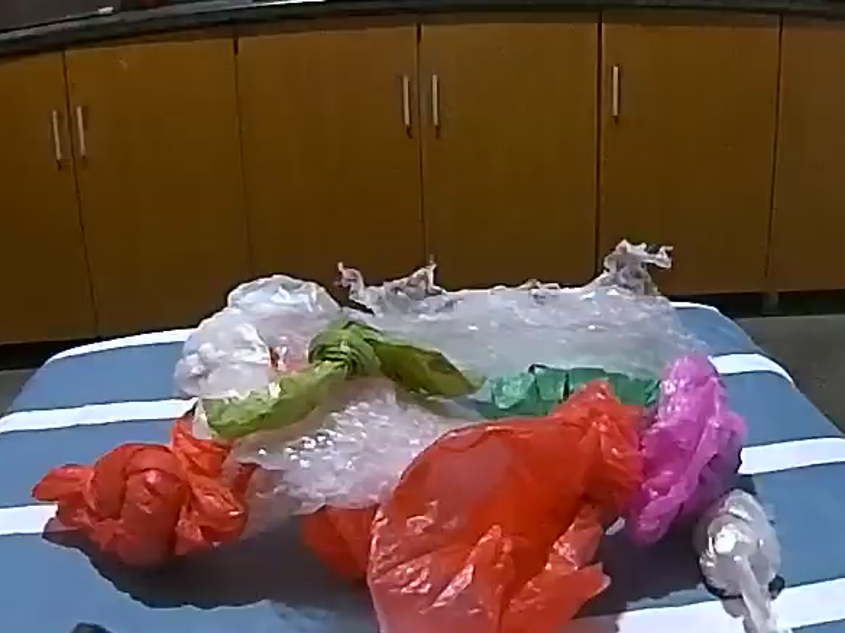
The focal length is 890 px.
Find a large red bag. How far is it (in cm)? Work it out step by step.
Location: (498, 531)
Opposite edges: (439, 440), (579, 610)
Span in pixels = sqrt((579 - 439)^2 + (610 - 440)^2) = 220 px
Real span: about 8.3 cm
Depth = focal length * real span / span in pixels = 890 * 8.3 / 220 = 33.6 cm
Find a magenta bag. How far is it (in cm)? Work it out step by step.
Location: (693, 444)
Opposite edges: (669, 535), (713, 363)
Span in pixels = sqrt((713 - 669)^2 + (535 - 363)^2) = 178 px
Real span: about 8.2 cm
Depth = focal length * real span / span in pixels = 890 * 8.2 / 178 = 41.0 cm
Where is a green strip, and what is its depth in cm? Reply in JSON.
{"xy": [349, 360], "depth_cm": 42.5}
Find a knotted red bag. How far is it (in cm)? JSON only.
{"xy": [143, 502], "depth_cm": 37.2}
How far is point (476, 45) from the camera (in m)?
1.728
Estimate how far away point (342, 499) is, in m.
0.363
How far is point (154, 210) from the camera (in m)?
1.766
